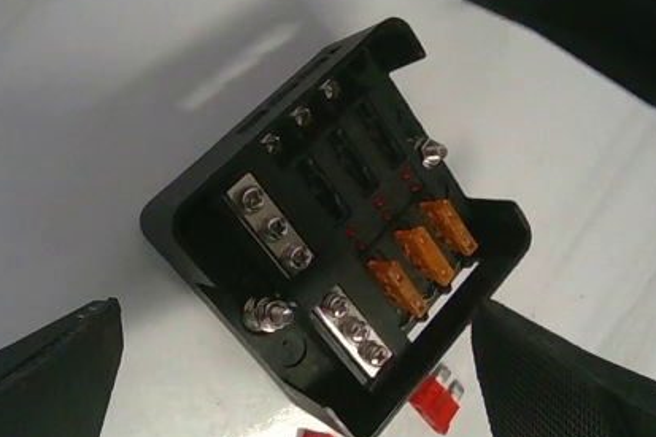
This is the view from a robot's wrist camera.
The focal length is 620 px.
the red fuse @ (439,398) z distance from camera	0.22 meters.
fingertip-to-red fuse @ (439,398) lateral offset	0.06 meters right.
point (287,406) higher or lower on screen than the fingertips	Lower.
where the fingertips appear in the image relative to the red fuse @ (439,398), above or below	Above.
